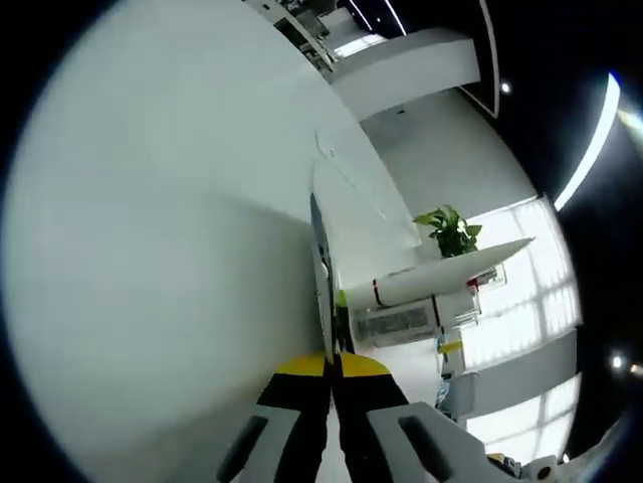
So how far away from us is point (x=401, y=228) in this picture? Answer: Around 74.0cm.
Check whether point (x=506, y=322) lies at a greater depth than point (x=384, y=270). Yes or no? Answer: yes
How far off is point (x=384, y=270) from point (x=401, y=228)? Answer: Just about 42.4cm.
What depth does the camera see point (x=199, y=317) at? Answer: It's about 8.2cm away.
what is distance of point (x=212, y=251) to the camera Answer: Point (x=212, y=251) sits about 10.0cm away.
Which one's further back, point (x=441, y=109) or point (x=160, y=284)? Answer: Point (x=441, y=109) is further away.
